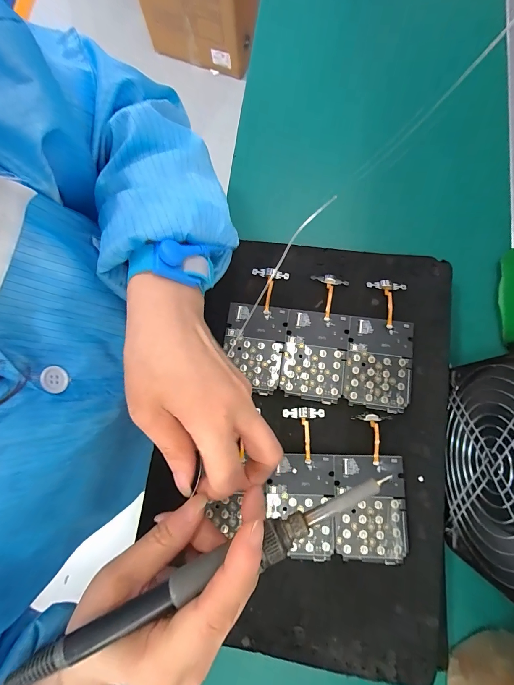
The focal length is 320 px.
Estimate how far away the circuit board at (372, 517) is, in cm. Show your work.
Endpoints: (370, 456), (370, 562)
True span ~ 8.6 cm
Span in pixels = 562 - 456 = 106 px
Distance = focal length * true span / span in pixels = 320 * 8.6 / 106 = 26.0 cm
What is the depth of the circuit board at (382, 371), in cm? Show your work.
Endpoints: (377, 319), (377, 410)
True span ~ 8.0 cm
Span in pixels = 410 - 319 = 91 px
Distance = focal length * true span / span in pixels = 320 * 8.0 / 91 = 28.1 cm
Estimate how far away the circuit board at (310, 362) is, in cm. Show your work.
Endpoints: (320, 313), (310, 400)
True span ~ 7.9 cm
Span in pixels = sqrt((320 - 310)**2 + (400 - 313)**2) = 88 px
Distance = focal length * true span / span in pixels = 320 * 7.9 / 88 = 28.7 cm
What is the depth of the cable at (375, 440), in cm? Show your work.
Endpoints: (374, 420), (377, 465)
True span ~ 3.8 cm
Span in pixels = sqrt((377 - 374)**2 + (465 - 420)**2) = 45 px
Distance = focal length * true span / span in pixels = 320 * 3.8 / 45 = 27.0 cm
